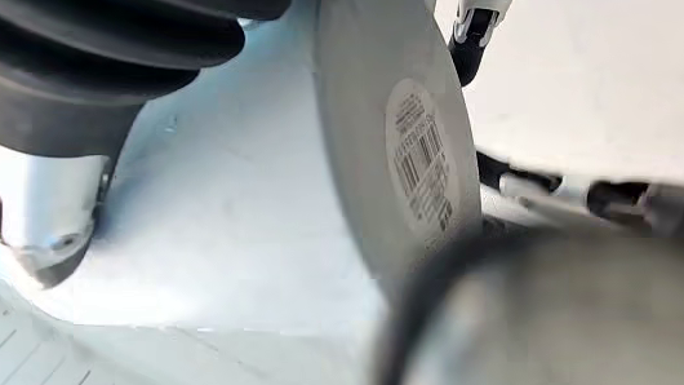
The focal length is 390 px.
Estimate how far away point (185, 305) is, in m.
0.094
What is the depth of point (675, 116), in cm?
60.4
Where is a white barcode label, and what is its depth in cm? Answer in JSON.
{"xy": [422, 169], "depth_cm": 10.1}
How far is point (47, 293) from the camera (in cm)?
10.3
